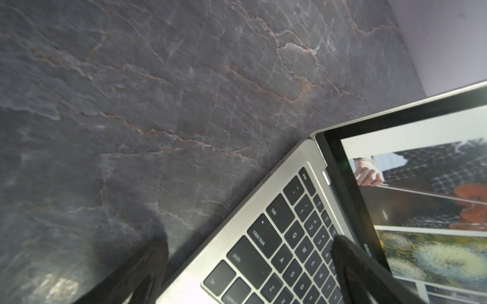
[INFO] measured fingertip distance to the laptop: 121 mm
